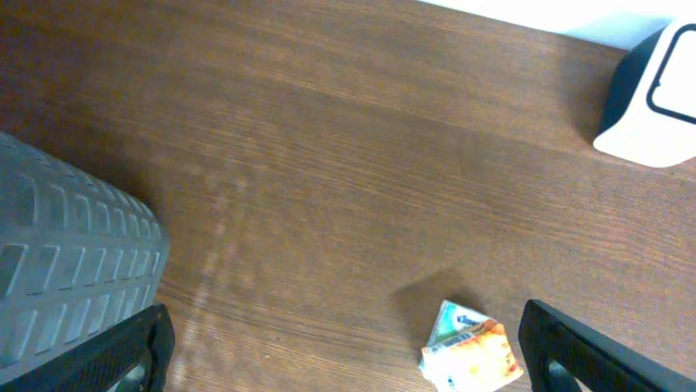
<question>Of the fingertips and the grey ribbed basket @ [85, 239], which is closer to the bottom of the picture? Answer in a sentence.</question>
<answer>The fingertips are nearer the bottom of the picture than the grey ribbed basket @ [85, 239].</answer>
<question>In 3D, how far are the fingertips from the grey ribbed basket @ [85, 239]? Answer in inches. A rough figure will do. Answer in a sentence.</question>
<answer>The distance separating the grey ribbed basket @ [85, 239] from the fingertips is 8 in.</answer>
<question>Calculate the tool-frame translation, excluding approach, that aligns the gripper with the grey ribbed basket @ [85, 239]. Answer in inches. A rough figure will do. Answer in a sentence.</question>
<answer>To line the gripper up with the grey ribbed basket @ [85, 239] in its own frame, it should move 7 in to the left and 2 in down.</answer>
